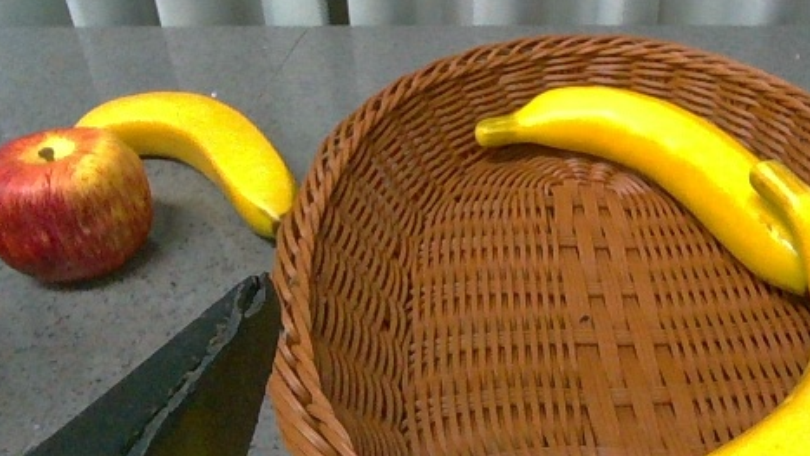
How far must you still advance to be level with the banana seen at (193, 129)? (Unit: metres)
Approximately 0.267 metres.

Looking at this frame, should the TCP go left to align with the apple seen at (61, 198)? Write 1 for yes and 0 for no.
1

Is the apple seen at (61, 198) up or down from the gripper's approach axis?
For pointing at the apple seen at (61, 198), the required vertical shift in the gripper's frame is down.

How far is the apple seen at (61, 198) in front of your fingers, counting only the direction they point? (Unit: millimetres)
174 millimetres in the pointing direction.

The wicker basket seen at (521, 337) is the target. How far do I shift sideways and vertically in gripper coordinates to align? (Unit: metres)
Shift 0.008 metres right and 0.145 metres down.

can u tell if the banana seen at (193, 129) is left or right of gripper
I'm going with left.

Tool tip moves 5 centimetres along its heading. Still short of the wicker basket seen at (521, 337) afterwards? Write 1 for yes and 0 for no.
1

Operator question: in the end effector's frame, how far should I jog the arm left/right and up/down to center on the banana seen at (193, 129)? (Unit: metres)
The gripper should go 0.174 metres left and 0.126 metres down.

